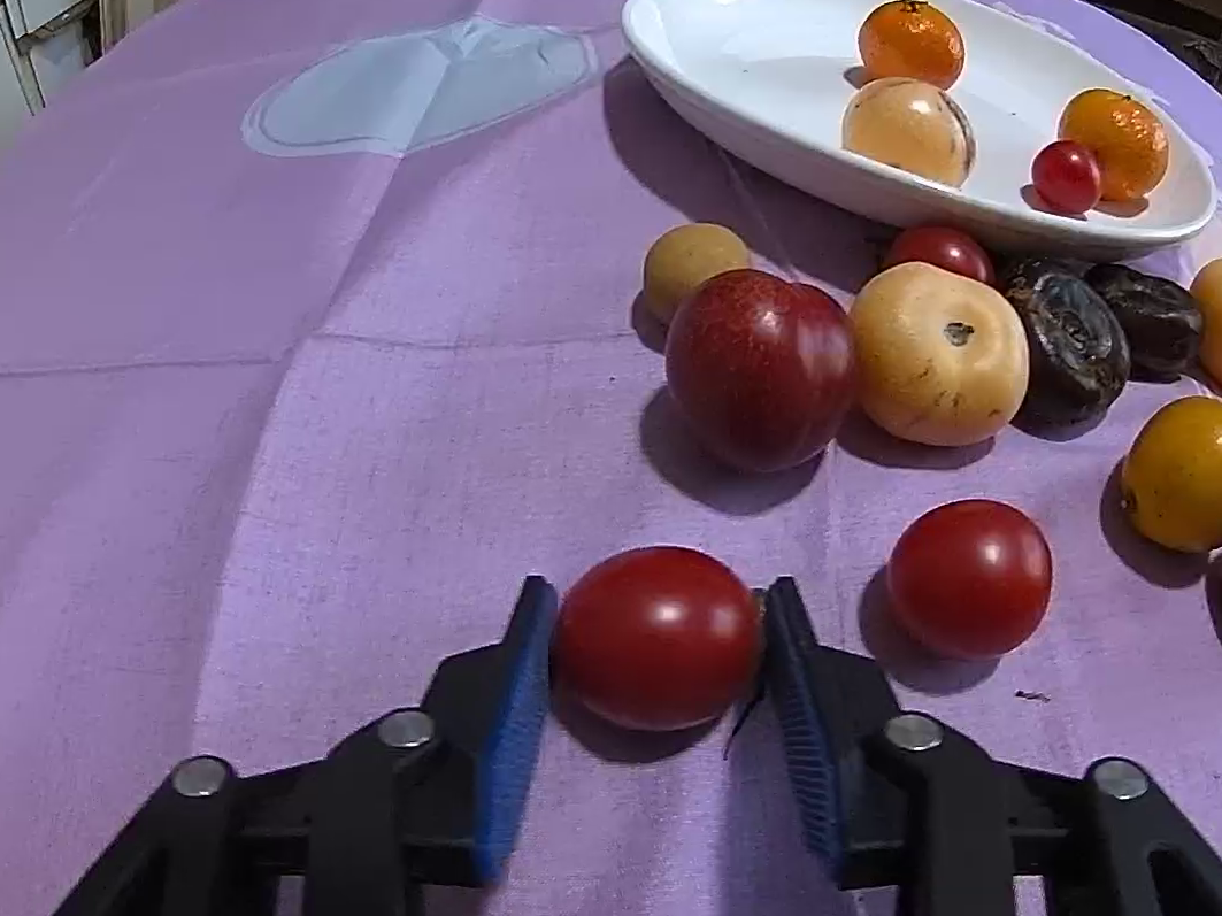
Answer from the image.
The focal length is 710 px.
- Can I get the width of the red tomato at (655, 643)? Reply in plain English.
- I'd put it at 3.3 centimeters.
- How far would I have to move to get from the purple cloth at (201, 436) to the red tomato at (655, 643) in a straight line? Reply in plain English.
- Approximately 12.9 centimeters.
